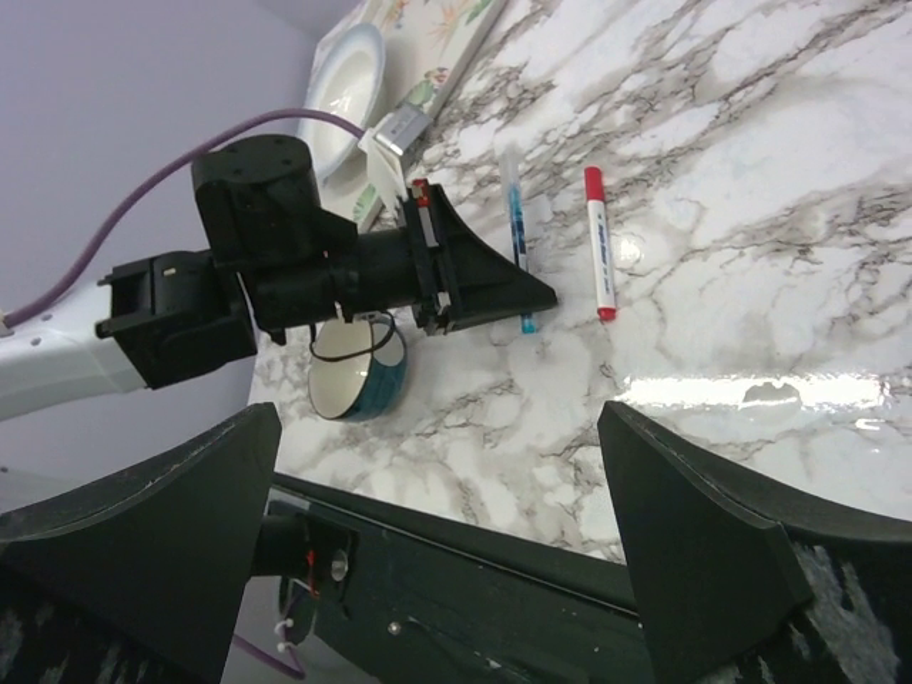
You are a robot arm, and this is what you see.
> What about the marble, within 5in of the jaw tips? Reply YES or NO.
NO
